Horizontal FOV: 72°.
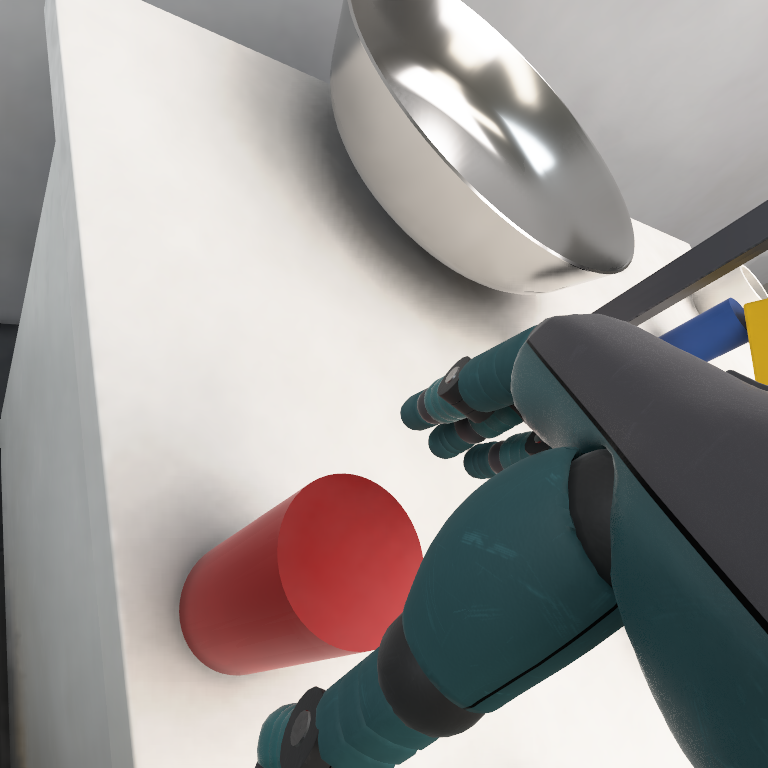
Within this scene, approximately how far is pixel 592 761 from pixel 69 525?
0.41 meters

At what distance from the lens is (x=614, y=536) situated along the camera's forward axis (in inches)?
2.77

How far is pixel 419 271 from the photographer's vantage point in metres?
0.47

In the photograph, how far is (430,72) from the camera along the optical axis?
57.3cm

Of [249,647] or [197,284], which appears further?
[197,284]

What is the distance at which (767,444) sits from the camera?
0.196ft

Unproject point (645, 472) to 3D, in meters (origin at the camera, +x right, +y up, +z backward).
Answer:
(0.034, -0.011, -0.069)

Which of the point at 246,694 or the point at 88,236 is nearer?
the point at 246,694

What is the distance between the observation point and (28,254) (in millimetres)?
858

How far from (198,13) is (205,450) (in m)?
0.58

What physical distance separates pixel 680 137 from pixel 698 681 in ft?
4.20

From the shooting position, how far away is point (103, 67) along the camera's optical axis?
360mm

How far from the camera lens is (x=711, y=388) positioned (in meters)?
0.08

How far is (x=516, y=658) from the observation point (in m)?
0.08

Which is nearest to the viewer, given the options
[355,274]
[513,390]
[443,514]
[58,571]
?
[513,390]

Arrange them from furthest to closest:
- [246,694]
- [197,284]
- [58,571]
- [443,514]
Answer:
[58,571], [443,514], [197,284], [246,694]

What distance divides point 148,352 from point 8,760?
0.81 m

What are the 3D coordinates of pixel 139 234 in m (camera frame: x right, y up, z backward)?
(-0.145, 0.089, -0.315)

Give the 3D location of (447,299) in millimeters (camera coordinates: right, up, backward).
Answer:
(57, 76, -477)

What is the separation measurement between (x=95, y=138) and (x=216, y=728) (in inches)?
13.13

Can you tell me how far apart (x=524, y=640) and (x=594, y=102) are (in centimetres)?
104.3

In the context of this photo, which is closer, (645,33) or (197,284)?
(197,284)

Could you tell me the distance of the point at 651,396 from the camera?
3.12 inches
